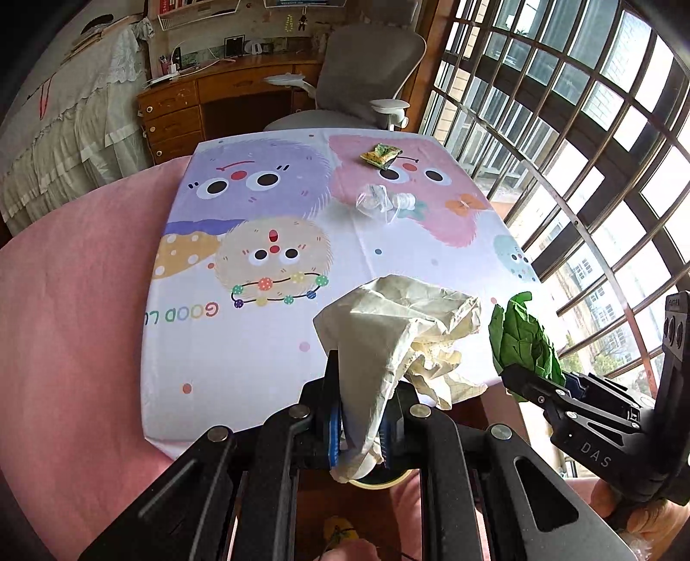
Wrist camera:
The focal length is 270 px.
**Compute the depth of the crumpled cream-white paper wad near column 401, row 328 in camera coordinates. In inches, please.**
3.6

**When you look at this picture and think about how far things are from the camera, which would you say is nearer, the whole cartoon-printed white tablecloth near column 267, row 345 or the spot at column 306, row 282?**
whole cartoon-printed white tablecloth near column 267, row 345

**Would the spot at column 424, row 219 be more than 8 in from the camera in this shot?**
yes

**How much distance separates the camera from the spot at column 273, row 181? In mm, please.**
465

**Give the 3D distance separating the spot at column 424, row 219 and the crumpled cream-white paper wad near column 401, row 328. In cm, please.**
41.6

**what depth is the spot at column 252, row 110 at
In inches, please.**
44.3

